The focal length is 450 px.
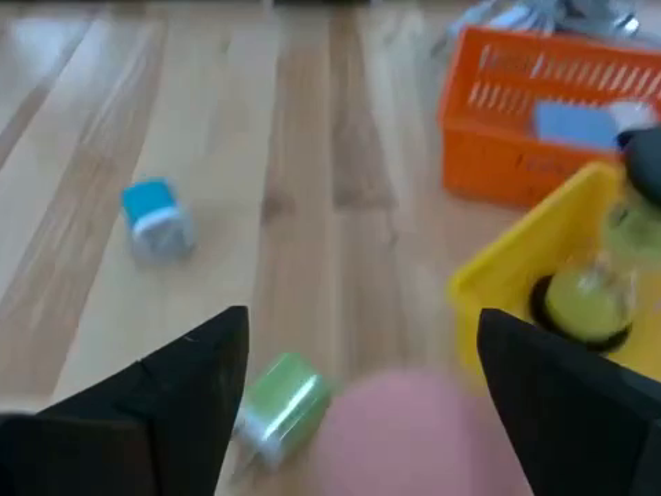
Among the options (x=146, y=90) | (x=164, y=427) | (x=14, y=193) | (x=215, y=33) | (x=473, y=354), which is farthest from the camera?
(x=215, y=33)

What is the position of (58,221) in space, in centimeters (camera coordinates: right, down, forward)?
(-16.4, -1.6, 26.6)

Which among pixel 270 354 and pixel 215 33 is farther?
pixel 215 33

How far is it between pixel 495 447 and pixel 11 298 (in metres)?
0.250

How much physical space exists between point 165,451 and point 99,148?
29.7cm

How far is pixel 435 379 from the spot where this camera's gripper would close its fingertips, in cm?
11.4

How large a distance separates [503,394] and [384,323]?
132 mm

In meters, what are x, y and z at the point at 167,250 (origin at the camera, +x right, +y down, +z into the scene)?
(-0.088, 0.001, 0.240)

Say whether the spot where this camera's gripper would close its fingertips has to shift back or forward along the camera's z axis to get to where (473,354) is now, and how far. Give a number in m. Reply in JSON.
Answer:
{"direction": "forward", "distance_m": 0.082}

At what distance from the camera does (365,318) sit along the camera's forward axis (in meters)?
0.227

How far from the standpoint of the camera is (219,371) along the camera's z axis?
8.3cm

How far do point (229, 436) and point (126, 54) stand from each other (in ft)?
1.276

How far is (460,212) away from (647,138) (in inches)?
4.73

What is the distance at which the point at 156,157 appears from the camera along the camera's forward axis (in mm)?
302

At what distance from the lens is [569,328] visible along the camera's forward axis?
0.208 meters

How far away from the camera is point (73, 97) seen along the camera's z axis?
1.129 ft

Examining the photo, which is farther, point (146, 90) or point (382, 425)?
point (146, 90)

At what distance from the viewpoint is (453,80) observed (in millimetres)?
259

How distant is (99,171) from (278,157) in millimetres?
118

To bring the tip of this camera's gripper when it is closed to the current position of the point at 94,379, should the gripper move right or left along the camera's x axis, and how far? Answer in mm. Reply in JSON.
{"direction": "left", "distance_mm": 119}

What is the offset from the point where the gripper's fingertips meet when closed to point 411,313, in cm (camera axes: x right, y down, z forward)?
(3.2, 1.4, 12.0)

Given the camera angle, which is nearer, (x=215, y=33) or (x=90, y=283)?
(x=90, y=283)

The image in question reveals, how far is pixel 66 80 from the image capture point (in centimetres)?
35.9

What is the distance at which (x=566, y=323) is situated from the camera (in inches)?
8.17

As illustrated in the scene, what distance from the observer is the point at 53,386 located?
20.4cm

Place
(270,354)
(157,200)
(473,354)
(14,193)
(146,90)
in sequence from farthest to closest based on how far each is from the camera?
(146,90) → (14,193) → (157,200) → (270,354) → (473,354)

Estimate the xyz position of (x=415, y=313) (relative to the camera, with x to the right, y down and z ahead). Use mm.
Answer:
(43, 33, 229)
